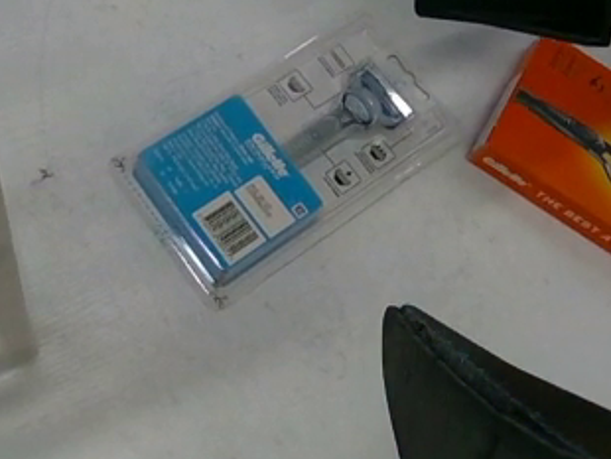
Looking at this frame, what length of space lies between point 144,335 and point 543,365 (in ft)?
0.741

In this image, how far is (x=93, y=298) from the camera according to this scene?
1.299 feet

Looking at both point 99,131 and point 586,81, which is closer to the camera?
point 99,131

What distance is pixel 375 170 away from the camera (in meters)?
0.465

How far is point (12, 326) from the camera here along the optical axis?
30.8 centimetres

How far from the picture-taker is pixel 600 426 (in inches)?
3.62

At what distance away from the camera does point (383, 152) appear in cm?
47.1

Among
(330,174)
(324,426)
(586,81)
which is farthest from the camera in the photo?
(586,81)

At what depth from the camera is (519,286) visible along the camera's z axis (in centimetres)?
47.0

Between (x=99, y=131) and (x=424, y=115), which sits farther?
(x=424, y=115)

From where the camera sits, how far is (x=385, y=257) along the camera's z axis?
45.1cm

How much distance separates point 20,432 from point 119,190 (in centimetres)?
13.7

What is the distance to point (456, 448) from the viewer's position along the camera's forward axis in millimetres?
111

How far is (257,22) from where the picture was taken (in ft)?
1.565

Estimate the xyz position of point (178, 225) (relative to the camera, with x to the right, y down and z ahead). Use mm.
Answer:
(-68, -2, 405)

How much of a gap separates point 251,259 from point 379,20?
0.190 meters

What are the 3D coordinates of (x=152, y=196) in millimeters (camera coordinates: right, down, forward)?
(-83, -18, 411)

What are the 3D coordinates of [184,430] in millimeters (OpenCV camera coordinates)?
(-62, 102, 389)

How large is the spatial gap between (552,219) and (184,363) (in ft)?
0.796

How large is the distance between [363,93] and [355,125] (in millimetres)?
19

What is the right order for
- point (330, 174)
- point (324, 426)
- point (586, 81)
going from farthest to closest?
point (586, 81)
point (330, 174)
point (324, 426)

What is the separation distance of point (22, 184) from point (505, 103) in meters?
0.286

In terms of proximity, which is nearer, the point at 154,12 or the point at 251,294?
the point at 251,294
